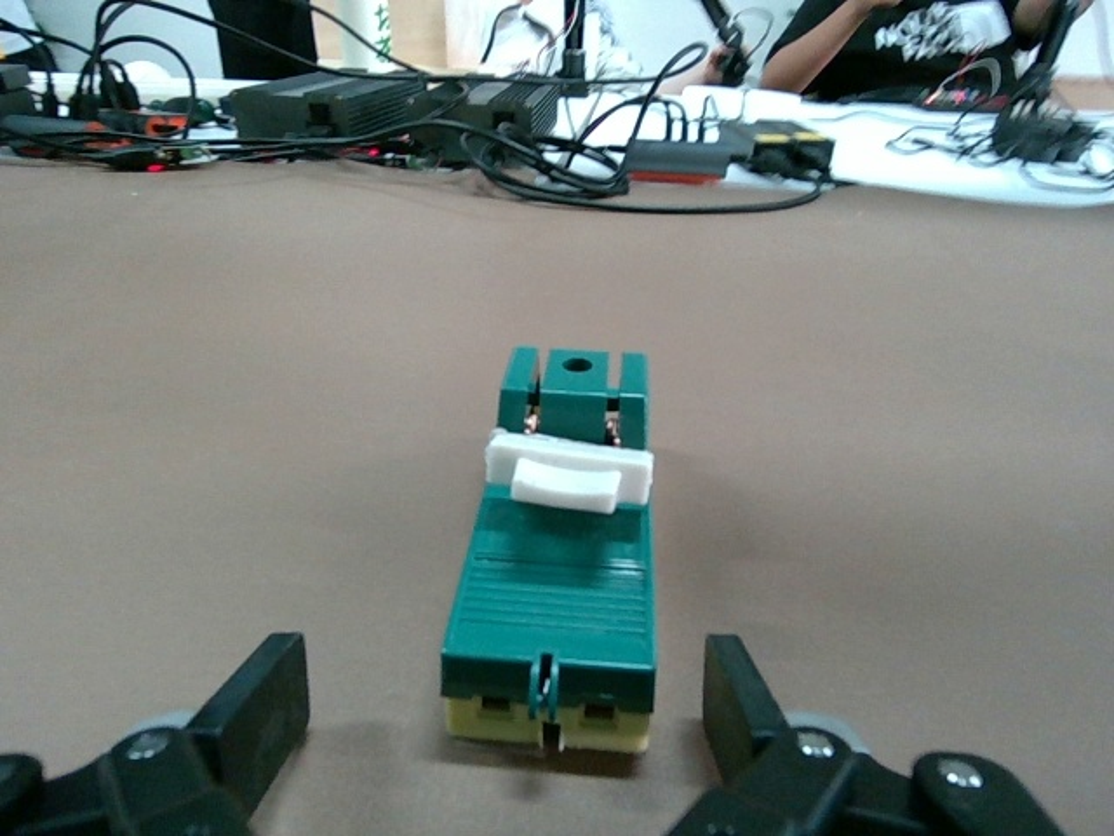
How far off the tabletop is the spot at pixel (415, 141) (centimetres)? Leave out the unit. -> 2
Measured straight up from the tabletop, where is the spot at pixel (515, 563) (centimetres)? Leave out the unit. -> 3
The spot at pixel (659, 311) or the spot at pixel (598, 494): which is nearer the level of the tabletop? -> spot at pixel (659, 311)
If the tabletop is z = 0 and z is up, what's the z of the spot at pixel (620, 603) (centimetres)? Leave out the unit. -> 3
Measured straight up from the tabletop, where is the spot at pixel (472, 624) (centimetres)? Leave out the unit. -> 3
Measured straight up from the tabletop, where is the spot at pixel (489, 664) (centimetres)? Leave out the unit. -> 3
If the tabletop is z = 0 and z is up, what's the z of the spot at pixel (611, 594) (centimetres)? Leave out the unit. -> 3
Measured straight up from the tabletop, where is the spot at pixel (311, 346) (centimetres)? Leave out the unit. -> 0
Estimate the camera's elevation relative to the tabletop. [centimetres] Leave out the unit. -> 14
